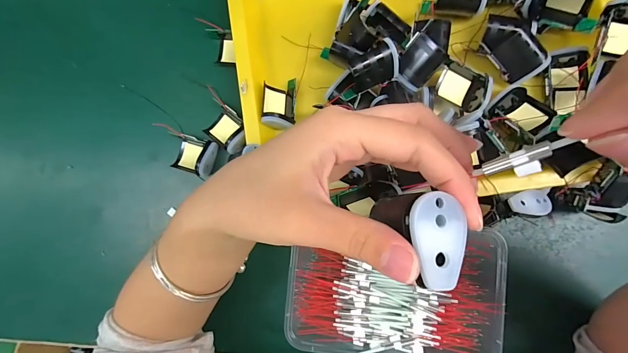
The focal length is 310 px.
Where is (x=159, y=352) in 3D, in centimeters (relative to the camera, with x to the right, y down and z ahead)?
(-11.4, 13.0, 23.1)

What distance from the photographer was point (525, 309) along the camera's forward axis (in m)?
0.289

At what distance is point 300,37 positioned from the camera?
0.322 meters

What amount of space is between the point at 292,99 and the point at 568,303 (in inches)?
12.17

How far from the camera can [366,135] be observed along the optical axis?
0.418ft

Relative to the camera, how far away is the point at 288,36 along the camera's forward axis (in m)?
0.322

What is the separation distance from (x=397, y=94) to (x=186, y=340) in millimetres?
270

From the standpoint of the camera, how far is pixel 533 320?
0.286 m

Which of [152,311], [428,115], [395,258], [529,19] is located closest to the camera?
[395,258]

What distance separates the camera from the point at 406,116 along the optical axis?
0.147 m

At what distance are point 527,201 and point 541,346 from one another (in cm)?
13.9

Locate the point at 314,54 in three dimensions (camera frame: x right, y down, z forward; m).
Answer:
(0.000, -0.123, 0.316)

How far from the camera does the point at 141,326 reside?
0.757ft

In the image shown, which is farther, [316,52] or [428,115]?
[316,52]

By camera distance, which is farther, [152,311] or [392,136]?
[152,311]

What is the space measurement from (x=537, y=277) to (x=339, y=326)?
0.616 feet

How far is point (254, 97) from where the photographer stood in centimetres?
29.7

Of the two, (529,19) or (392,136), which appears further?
(529,19)

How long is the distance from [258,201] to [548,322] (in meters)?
0.300

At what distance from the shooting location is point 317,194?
0.132m

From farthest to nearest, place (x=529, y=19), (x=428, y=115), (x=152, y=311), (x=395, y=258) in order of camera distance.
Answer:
(x=529, y=19) → (x=152, y=311) → (x=428, y=115) → (x=395, y=258)

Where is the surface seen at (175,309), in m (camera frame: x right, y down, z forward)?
(-0.108, 0.104, 0.246)

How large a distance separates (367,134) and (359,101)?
0.574 feet
